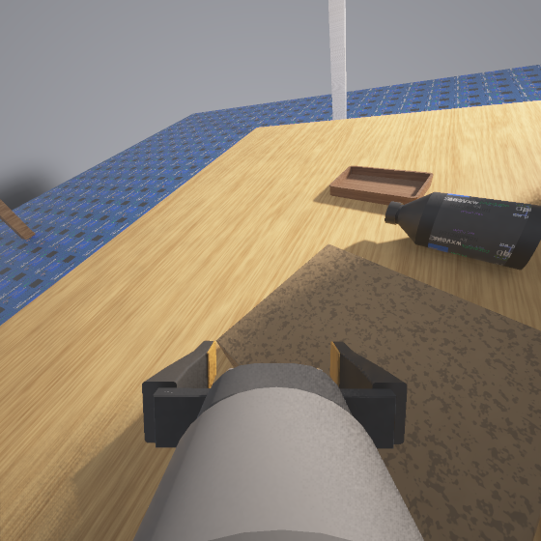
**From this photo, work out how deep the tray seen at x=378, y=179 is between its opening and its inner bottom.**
1.6 cm

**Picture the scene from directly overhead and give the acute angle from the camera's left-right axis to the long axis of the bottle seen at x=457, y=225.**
39 deg

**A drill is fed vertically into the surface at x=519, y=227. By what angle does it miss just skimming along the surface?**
48 deg

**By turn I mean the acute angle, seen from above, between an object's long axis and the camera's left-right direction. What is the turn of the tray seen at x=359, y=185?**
39 deg

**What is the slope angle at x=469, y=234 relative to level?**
68 deg

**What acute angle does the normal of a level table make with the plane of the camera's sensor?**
42 deg

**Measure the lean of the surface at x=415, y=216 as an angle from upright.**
28 deg

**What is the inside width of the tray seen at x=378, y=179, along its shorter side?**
8.0 cm

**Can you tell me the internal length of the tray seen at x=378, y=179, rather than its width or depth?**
14.5 cm

